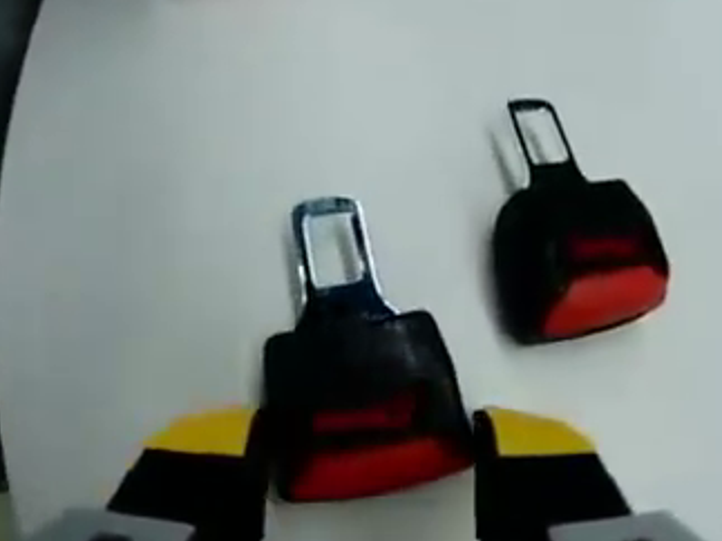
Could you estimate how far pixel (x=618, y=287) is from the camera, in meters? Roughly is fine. About 0.12 meters.
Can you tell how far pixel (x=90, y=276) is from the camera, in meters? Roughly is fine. About 0.15 meters.
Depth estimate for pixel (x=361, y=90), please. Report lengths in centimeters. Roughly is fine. About 18 centimeters.
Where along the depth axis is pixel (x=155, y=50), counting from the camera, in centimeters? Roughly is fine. About 18 centimeters.
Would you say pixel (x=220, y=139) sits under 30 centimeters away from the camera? Yes.
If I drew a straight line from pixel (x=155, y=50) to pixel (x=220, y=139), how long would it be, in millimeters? About 67 millimeters.
